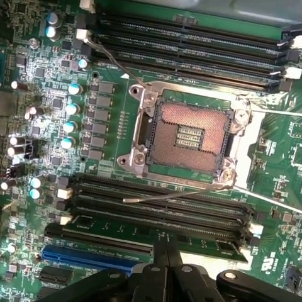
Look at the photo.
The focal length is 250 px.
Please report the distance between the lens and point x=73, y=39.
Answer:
18.6 cm
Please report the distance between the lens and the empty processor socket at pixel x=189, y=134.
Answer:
19.6 cm
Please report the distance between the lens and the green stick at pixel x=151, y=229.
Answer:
19.8 cm
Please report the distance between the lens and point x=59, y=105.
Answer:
19.3 cm
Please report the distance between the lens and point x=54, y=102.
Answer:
19.3 cm
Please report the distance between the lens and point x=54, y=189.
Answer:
20.3 cm
